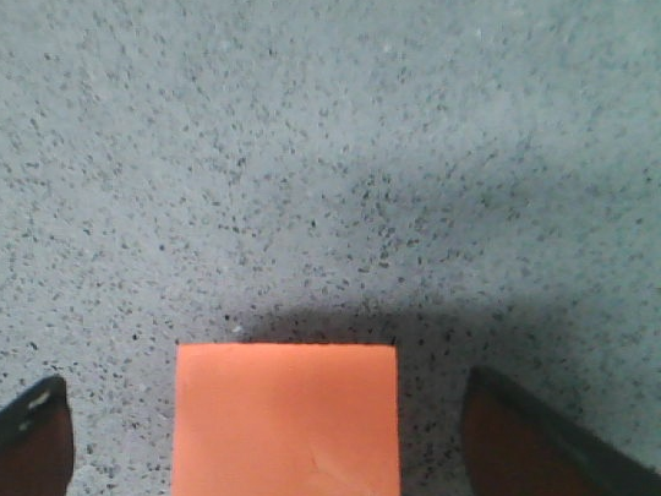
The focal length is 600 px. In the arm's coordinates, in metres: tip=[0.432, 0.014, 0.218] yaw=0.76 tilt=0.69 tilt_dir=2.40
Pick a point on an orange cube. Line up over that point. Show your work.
Orange cube: at (287, 452)
Spot straight below the gripper: (290, 428)
Gap right in the image ≈ -0.001 m
Gap up in the image ≈ -0.006 m
Image right, in the arm's axes = (cos(yaw), sin(yaw)) = (cos(0.76), sin(0.76)) = (0.725, 0.689)
Image up, in the arm's axes = (-sin(yaw), cos(yaw)) = (-0.689, 0.725)
Move = gap right × image right + gap up × image up = -0.001 × (0.725, 0.689) + (-0.006) × (-0.689, 0.725) = (0.003, -0.005) m
Target = tip + move = (0.432, 0.014) + (0.003, -0.005) = (0.435, 0.009) m
Length of the move = √(0.003² + (-0.005)²) = 0.006 m
Lined up already (within 0.02 m)? 0.006 < 0.02, so yes
